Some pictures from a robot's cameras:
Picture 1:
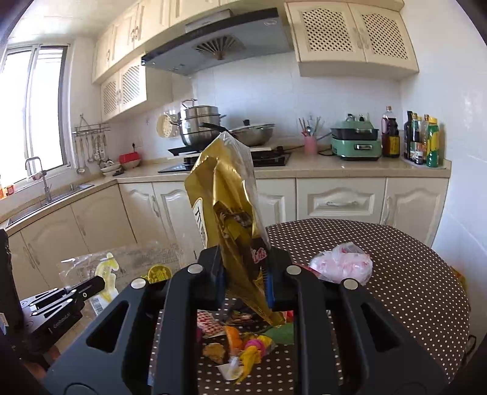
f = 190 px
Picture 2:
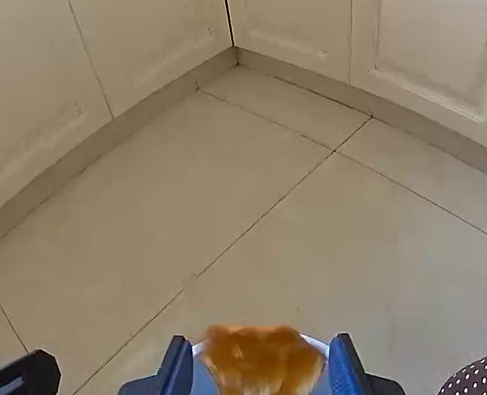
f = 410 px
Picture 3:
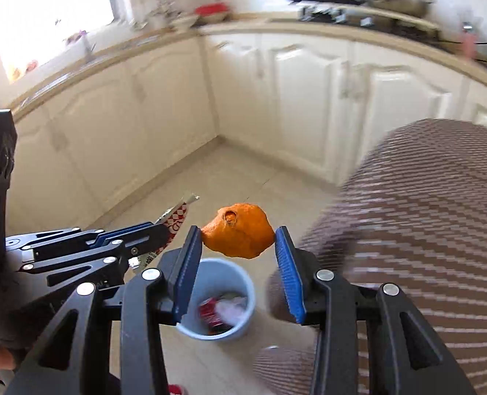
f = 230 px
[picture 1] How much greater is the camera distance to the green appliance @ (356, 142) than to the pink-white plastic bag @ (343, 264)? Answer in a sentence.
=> The gap is 47.9 centimeters.
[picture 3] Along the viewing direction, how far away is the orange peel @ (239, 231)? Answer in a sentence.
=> It's 12.0 centimeters away.
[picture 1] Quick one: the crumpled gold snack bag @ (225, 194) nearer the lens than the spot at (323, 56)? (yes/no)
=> yes
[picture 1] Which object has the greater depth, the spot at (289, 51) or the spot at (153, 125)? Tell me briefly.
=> the spot at (153, 125)
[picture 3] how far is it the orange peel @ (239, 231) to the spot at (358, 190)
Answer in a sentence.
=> My estimate is 14.6 centimeters.
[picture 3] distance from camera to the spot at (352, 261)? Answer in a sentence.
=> That's 15.8 centimeters.
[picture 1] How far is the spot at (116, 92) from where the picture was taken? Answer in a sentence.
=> The spot at (116, 92) sits about 127.5 centimeters away.
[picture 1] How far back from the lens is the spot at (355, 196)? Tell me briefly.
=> Maybe 70.1 centimeters.
